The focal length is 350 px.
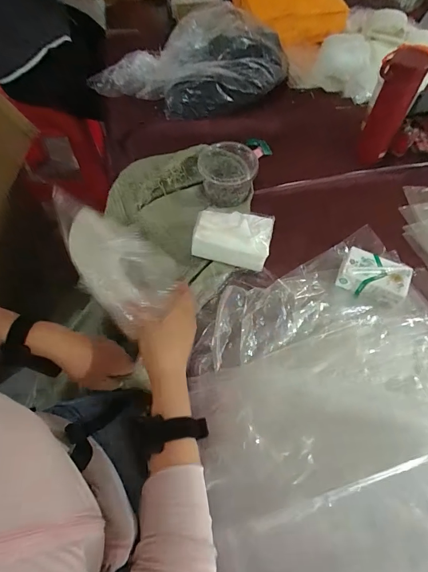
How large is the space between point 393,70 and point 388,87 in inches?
1.42

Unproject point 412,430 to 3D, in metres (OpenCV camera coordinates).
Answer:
(0.258, 0.188, 0.461)

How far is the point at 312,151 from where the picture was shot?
0.80m

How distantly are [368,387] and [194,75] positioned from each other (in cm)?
71.8

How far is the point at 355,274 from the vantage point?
23.24 inches

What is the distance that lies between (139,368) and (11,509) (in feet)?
0.85

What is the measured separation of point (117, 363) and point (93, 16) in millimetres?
1100

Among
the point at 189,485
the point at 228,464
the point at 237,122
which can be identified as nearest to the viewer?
the point at 189,485

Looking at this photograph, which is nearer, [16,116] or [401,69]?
[401,69]

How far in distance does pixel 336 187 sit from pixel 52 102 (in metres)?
0.86

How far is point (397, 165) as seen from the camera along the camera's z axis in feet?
2.50

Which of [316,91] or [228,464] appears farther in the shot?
[316,91]

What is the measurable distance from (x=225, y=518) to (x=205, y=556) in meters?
0.13

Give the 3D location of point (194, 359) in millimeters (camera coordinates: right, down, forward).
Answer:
(-30, 112, 541)

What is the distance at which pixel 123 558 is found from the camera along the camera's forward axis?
382 millimetres

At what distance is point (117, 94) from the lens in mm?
847

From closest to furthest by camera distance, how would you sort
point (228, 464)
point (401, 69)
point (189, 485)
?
1. point (189, 485)
2. point (228, 464)
3. point (401, 69)

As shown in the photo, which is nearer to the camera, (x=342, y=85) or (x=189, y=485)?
(x=189, y=485)

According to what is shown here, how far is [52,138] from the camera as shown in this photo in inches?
59.79

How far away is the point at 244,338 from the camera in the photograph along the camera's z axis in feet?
1.78

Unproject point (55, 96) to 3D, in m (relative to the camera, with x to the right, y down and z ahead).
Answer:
(-0.458, -0.549, 1.025)

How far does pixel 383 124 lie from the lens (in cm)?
72.3

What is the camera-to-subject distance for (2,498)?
0.24m
